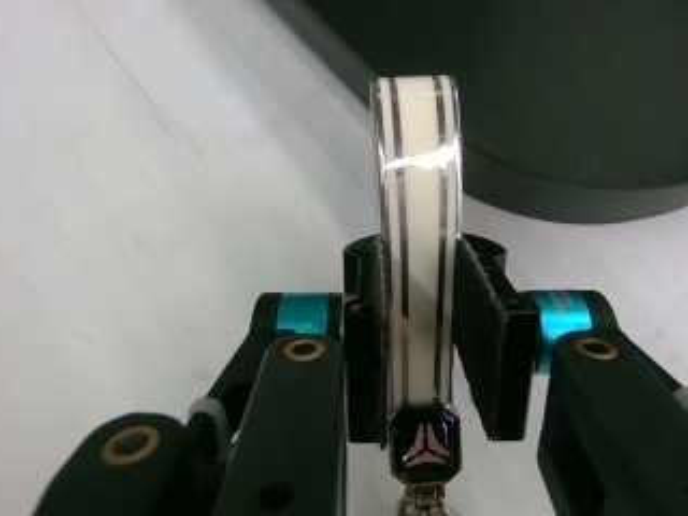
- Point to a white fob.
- [418, 291]
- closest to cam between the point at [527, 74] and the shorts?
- No shorts in view, so I can't say.
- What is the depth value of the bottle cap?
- I don't see the bottle cap anywhere in the frame.
